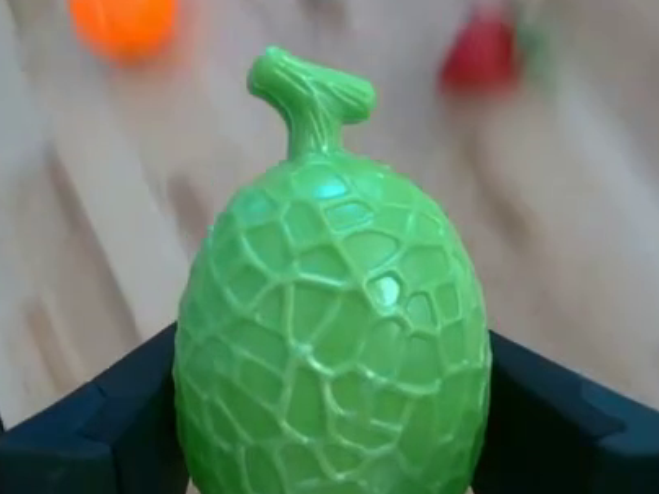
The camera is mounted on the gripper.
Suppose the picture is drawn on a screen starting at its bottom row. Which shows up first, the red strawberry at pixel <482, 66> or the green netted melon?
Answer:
the green netted melon
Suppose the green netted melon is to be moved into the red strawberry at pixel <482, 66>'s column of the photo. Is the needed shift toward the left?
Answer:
no
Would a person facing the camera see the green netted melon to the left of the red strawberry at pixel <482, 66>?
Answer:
no
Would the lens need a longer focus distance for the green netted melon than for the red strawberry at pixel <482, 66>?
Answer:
no
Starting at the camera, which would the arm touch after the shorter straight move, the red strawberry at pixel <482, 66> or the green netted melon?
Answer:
the green netted melon
